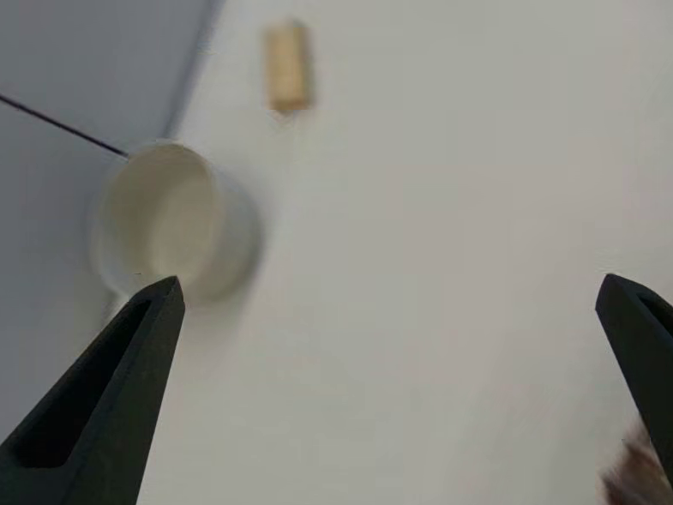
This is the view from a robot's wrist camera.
### Guess how far the white bowl at <174, 217> is from the lens.
[1] 0.426 m [2] 0.267 m
1

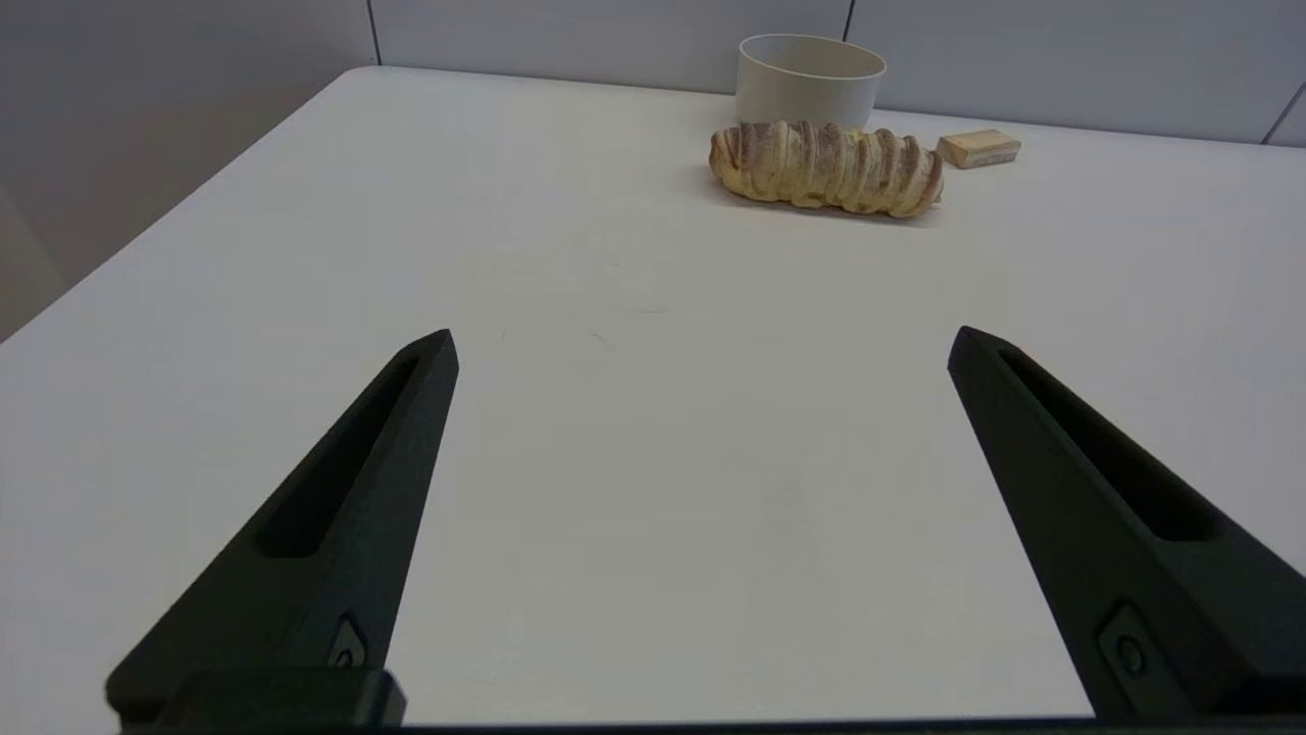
### Guess how far the bread at <800, 164> is from the lens.
[1] 0.212 m [2] 0.411 m
2

